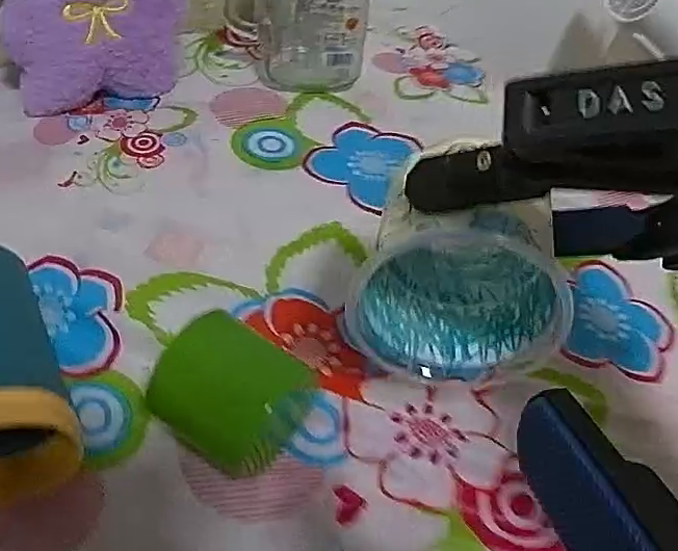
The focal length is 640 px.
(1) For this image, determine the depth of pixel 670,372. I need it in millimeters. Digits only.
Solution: 289
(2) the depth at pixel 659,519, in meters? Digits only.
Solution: 0.079
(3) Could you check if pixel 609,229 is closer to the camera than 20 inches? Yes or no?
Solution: Yes
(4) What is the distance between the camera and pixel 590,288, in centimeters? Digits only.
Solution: 32.5
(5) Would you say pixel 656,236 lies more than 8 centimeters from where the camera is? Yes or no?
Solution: Yes
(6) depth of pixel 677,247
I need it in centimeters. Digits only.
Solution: 17.1
